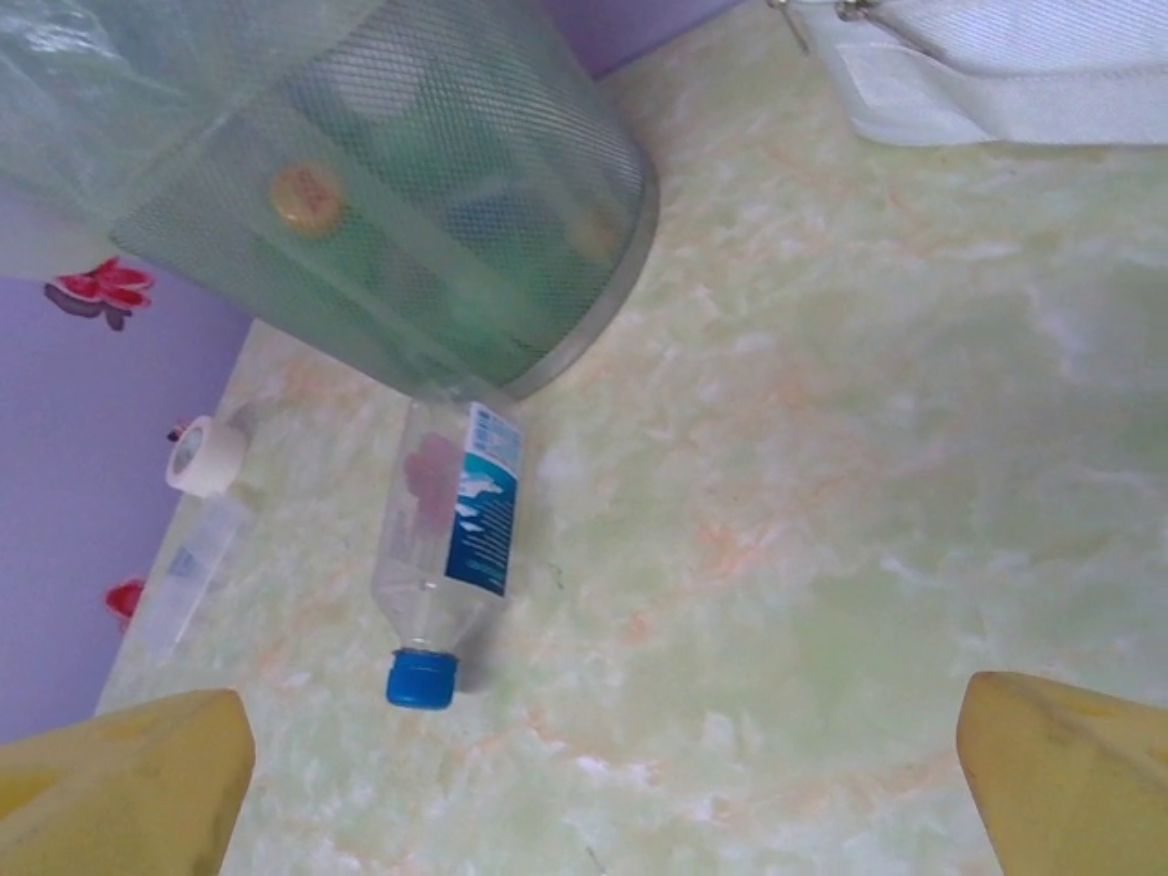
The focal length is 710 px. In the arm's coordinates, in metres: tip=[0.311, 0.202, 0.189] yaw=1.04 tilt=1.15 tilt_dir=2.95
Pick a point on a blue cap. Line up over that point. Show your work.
Blue cap: at (420, 683)
Spot straight below the gripper: (960, 822)
Error right in the image: about -0.197 m
Error up in the image: about 0.067 m
Image right, in the arm's axes = (cos(yaw), sin(yaw)) = (cos(1.04), sin(1.04)) = (0.506, 0.862)
Image up, in the arm's axes = (-sin(yaw), cos(yaw)) = (-0.862, 0.506)
Move = error right * image right + error up * image up = -0.197 * (0.506, 0.862) + 0.067 * (-0.862, 0.506) = (-0.157, -0.136) m
Goal = tip + move = (0.311, 0.202) + (-0.157, -0.136) = (0.154, 0.066) m
Length of the move = sqrt((-0.157)^2 + (-0.136)^2) = 0.208 m
Already lined up (within 0.02 m)? 0.208 >= 0.02, so no
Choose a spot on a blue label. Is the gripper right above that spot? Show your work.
Blue label: at (488, 484)
Spot straight below the gripper: (960, 822)
Error right in the image: about -0.162 m
Error up in the image: about 0.156 m
Image right, in the arm's axes = (cos(yaw), sin(yaw)) = (cos(1.04), sin(1.04)) = (0.506, 0.862)
Image up, in the arm's axes = (-sin(yaw), cos(yaw)) = (-0.862, 0.506)
Move = error right * image right + error up * image up = -0.162 * (0.506, 0.862) + 0.156 * (-0.862, 0.506) = (-0.216, -0.061) m
Goal = tip + move = (0.311, 0.202) + (-0.216, -0.061) = (0.095, 0.141) m
Length of the move = sqrt((-0.216)^2 + (-0.061)^2) = 0.224 m
Lined up (within 0.02 m)? 0.224 >= 0.02, so no
